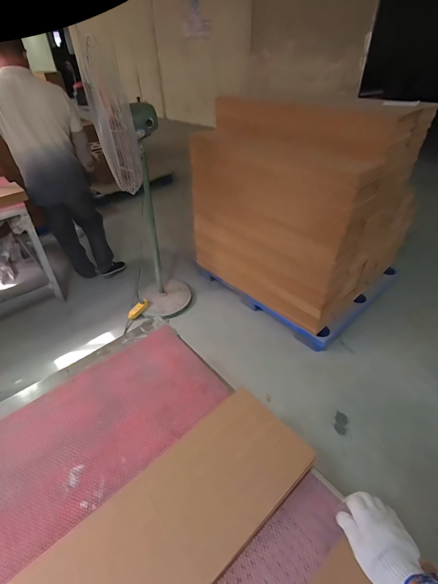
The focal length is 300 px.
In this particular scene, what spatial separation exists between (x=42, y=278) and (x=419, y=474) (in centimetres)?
275.0

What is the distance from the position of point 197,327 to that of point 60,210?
3.977ft

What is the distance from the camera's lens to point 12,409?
0.742 metres

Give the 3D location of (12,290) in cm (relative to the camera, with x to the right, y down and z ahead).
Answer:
(-161.0, -1.3, 234.7)

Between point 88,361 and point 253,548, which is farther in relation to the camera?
point 88,361

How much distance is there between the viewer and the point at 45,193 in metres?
1.915

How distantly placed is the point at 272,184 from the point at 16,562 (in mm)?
1519

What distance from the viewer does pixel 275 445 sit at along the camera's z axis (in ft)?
1.885

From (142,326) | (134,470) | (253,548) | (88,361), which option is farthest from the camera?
(142,326)

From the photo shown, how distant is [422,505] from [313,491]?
3.332ft

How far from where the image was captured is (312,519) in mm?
555

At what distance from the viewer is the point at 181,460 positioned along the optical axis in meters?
0.560

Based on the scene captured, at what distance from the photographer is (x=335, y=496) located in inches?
23.07

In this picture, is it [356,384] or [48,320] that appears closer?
[356,384]

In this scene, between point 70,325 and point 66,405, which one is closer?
point 66,405

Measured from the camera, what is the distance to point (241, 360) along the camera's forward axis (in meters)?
1.615

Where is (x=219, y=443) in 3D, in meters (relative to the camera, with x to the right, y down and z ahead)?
(0.001, 0.289, 0.575)

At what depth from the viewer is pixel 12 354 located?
1.864 meters

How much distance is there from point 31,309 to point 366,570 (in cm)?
225.8

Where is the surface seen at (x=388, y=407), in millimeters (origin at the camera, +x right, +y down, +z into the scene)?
(932, 634, 1656)

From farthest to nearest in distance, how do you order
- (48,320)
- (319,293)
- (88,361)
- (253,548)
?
(48,320), (319,293), (88,361), (253,548)

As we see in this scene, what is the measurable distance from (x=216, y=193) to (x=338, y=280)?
81.2 cm

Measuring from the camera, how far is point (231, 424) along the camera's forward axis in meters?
0.586
